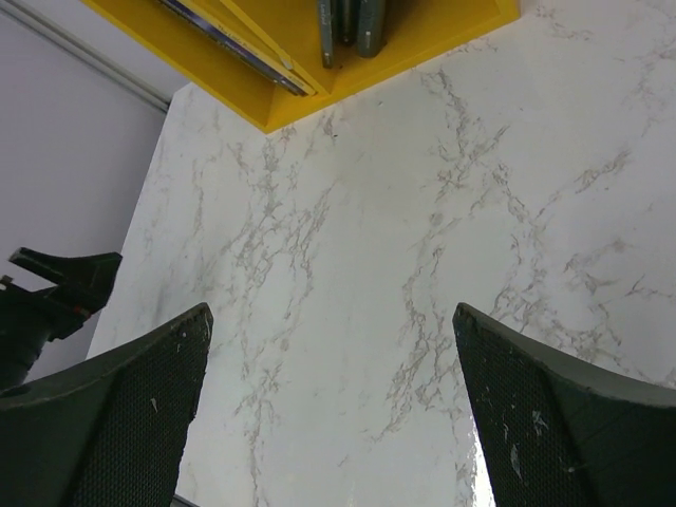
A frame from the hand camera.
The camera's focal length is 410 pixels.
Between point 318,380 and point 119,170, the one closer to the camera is point 318,380.
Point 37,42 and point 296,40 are 25.5in apart.
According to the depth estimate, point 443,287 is 12.8in from the camera.
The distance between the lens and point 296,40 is 17.8in.
